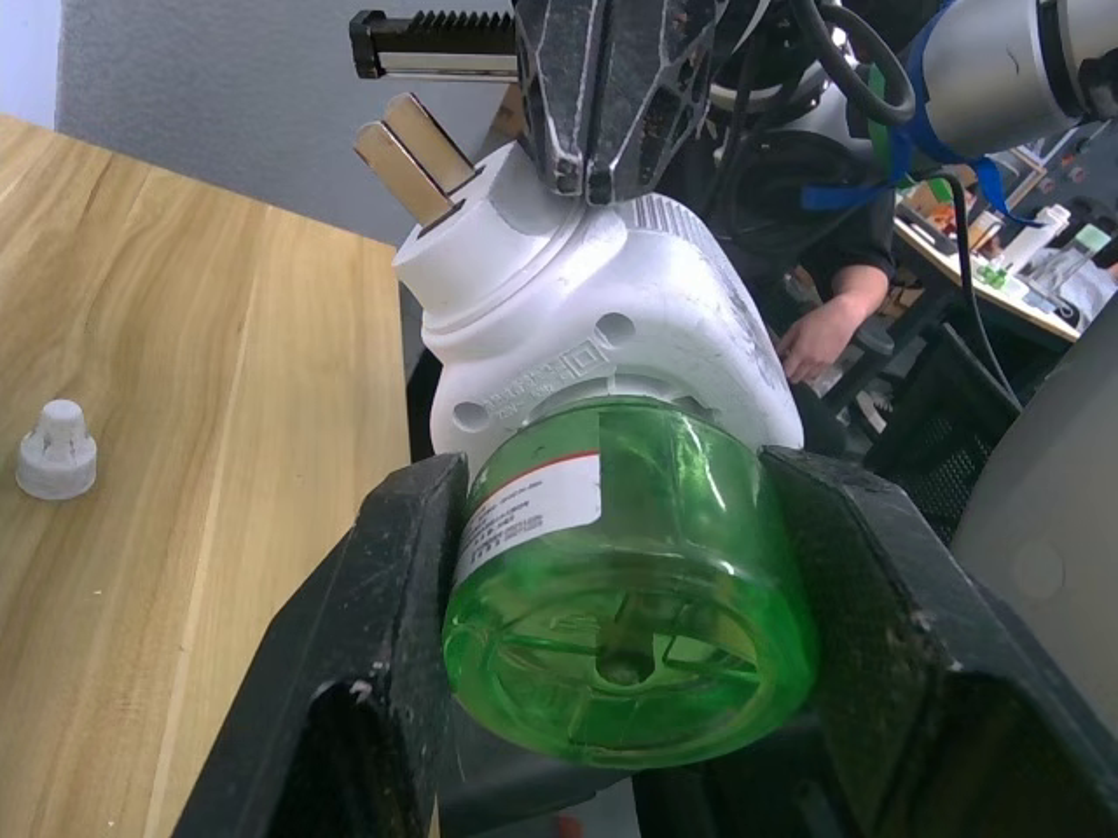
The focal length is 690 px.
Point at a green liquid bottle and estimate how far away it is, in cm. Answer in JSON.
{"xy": [629, 585], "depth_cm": 7.2}
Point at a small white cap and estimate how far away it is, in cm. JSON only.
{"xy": [55, 451], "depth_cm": 27.1}
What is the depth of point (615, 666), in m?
0.080
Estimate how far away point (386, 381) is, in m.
0.435
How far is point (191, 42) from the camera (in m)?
0.657
